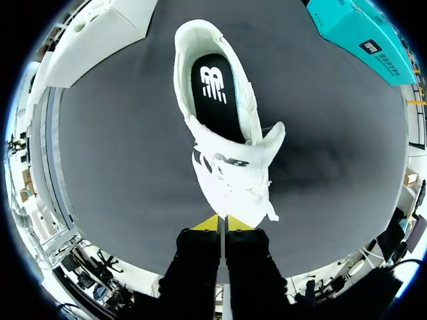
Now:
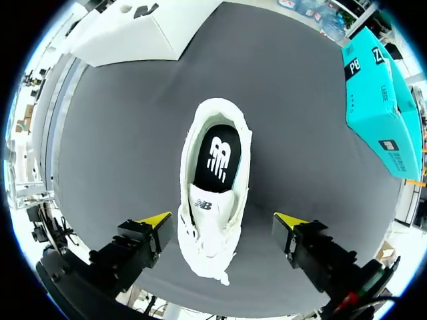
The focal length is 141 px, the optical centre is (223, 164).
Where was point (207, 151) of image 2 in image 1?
[199, 81]
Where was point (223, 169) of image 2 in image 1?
[221, 90]
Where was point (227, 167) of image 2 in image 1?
[223, 87]
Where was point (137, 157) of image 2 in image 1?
[135, 130]
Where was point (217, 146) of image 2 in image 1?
[206, 73]
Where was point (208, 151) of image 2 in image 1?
[199, 81]
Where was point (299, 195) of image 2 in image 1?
[308, 105]
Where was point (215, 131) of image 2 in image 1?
[200, 62]
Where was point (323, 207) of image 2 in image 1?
[337, 115]
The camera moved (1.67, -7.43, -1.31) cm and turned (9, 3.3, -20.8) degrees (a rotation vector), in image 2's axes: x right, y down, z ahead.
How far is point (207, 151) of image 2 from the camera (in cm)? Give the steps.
Match in image 1: (199, 81)
Lens distortion: too large to triangulate
Depth by eye ≈ 19.4 cm
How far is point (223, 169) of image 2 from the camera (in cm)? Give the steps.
Match in image 1: (221, 90)
Lens distortion: too large to triangulate
Depth by eye ≈ 19.5 cm
